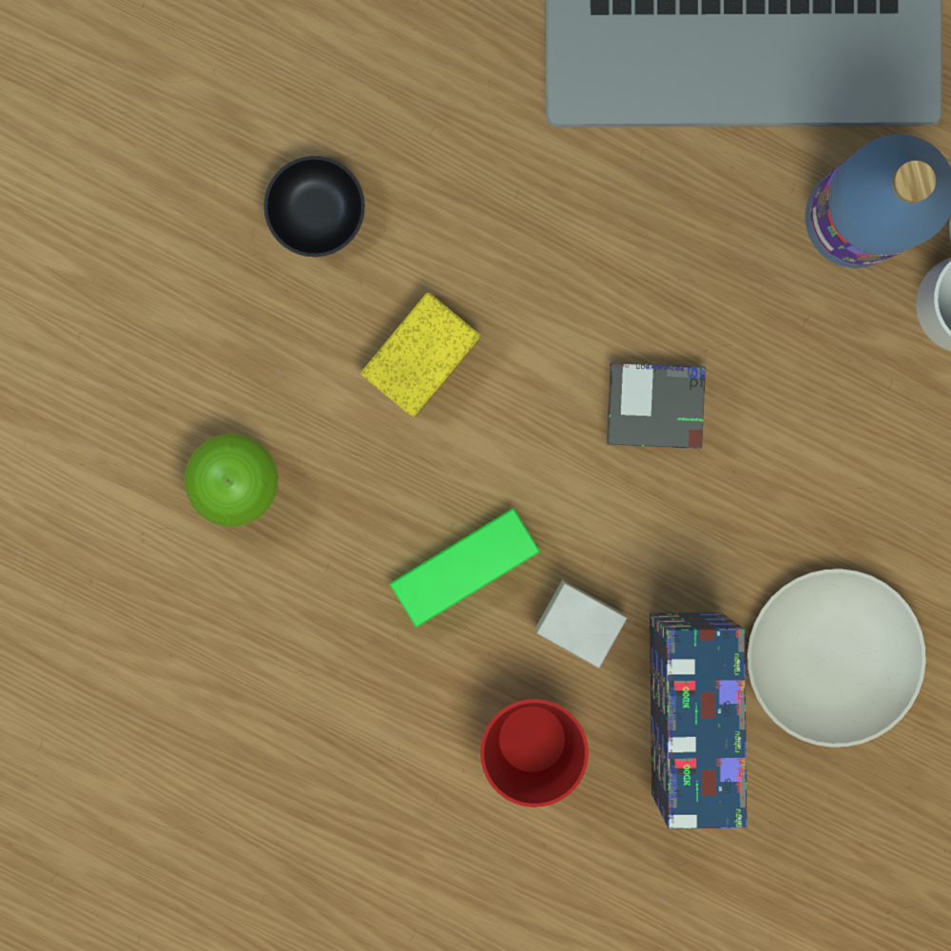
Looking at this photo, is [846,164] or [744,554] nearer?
[846,164]

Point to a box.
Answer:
(580, 624)

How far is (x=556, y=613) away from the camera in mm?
2213

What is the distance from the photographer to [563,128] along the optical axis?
227.2cm

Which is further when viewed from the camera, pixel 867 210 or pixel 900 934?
pixel 900 934

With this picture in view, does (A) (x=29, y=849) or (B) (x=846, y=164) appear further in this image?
(A) (x=29, y=849)

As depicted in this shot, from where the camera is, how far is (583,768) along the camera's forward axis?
217.0 centimetres

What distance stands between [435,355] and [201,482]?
0.23m

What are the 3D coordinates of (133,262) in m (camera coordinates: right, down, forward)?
(-0.294, -0.184, 2.274)

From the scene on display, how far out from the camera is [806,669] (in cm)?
227.3

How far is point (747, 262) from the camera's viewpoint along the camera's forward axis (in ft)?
7.46

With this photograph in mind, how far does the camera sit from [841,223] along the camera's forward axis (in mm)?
2084

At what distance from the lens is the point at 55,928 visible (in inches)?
89.79

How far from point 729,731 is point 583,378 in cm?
36.4

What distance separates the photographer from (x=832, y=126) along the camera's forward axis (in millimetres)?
2267

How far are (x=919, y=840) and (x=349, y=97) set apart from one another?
0.81 meters

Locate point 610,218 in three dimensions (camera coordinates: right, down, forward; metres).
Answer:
(0.116, -0.221, 2.273)

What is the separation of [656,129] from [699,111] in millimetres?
40

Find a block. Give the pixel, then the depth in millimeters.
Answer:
(464, 567), 2251 millimeters
